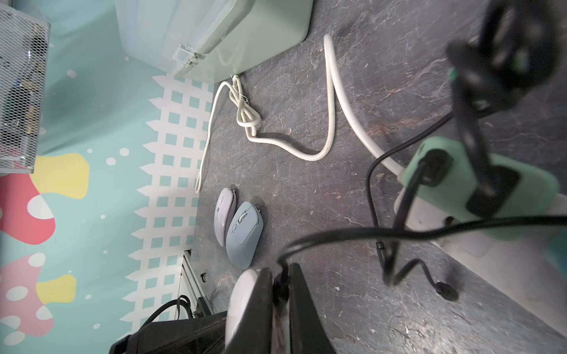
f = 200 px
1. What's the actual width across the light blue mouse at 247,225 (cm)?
Approximately 5.3 cm
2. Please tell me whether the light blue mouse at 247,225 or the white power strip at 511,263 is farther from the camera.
The light blue mouse
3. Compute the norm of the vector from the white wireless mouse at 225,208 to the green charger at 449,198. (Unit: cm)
Approximately 36.0 cm
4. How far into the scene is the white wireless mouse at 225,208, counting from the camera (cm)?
Approximately 38.9 cm
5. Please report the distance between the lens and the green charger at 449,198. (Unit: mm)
Approximately 78 mm
